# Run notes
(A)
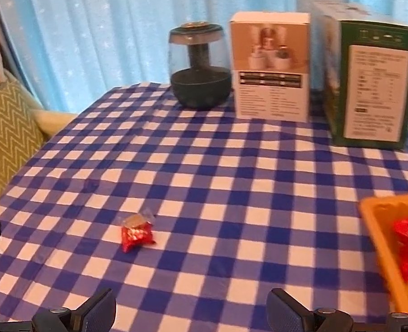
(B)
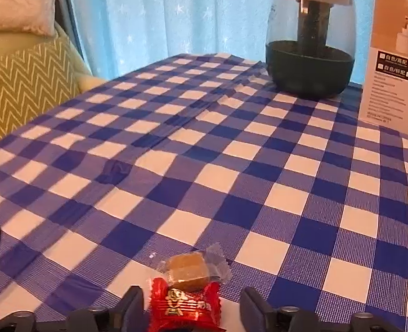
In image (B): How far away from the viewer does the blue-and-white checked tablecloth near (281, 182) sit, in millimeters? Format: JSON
{"answer_mm": 263}
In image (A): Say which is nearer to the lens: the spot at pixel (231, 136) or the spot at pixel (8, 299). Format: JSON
{"answer": "spot at pixel (8, 299)"}
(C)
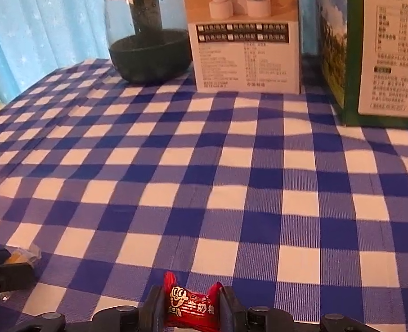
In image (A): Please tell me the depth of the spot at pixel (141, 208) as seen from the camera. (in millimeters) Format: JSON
{"answer_mm": 440}
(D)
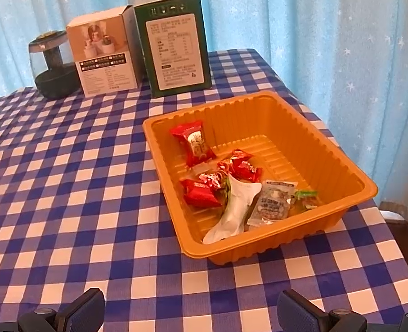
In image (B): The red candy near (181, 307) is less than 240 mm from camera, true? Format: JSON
{"answer": true}
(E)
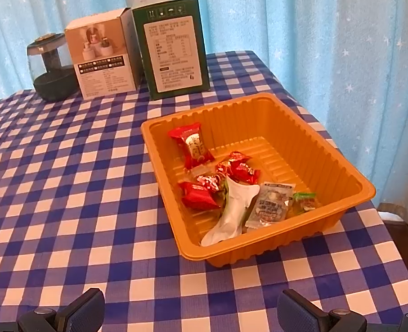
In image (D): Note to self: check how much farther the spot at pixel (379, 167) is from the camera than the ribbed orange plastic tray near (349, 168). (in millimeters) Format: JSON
{"answer_mm": 751}
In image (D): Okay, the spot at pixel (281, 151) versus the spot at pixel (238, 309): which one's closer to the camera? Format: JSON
{"answer": "spot at pixel (238, 309)"}
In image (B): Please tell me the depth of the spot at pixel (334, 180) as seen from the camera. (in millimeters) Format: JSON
{"answer_mm": 268}
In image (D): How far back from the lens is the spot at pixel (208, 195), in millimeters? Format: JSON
{"answer_mm": 405}
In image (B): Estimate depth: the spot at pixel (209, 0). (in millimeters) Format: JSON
{"answer_mm": 826}
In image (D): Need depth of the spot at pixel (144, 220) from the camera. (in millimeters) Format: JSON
{"answer_mm": 424}
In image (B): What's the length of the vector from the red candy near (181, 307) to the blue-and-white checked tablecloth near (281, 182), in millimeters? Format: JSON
{"answer_mm": 145}
